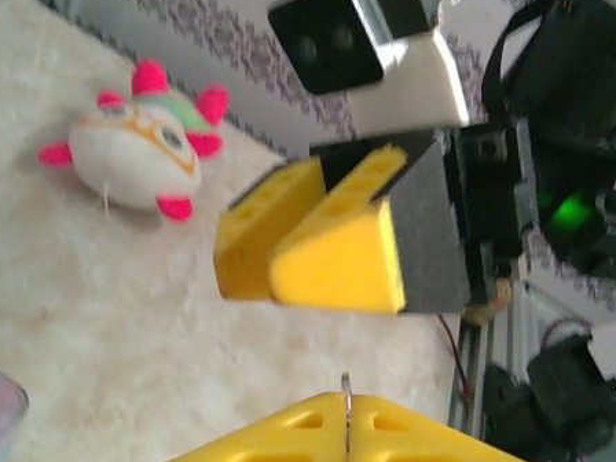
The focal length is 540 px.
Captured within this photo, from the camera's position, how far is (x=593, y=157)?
0.820 feet

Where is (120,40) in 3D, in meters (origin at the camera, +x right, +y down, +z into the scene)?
(-0.276, -0.281, 0.812)

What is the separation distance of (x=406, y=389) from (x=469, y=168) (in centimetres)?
39.2

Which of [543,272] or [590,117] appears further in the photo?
[543,272]

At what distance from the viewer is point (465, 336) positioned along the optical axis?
2.109 ft

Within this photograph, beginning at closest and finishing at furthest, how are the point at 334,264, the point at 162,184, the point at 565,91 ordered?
the point at 334,264 < the point at 565,91 < the point at 162,184

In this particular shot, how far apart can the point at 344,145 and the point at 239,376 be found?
306 mm

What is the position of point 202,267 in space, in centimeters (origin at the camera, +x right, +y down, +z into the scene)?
(-10.2, 3.5, 53.7)

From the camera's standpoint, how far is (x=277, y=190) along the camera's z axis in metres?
0.196

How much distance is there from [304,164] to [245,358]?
312 millimetres

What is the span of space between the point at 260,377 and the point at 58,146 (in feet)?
0.927

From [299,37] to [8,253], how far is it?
0.357m

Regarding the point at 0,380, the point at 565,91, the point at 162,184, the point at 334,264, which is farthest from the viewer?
the point at 162,184

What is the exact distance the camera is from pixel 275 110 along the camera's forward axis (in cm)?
78.9

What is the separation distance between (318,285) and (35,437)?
1.007ft

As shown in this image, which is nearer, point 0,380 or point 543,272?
point 0,380

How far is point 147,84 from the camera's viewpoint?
0.610 metres

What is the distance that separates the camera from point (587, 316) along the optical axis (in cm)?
78.8

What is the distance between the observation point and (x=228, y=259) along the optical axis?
17.0cm

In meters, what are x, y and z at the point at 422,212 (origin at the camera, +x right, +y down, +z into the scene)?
(0.035, -0.006, 0.163)

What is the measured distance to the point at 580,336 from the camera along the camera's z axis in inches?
18.66

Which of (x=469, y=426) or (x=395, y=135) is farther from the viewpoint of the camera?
(x=469, y=426)

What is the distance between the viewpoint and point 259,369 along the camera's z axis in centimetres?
48.2
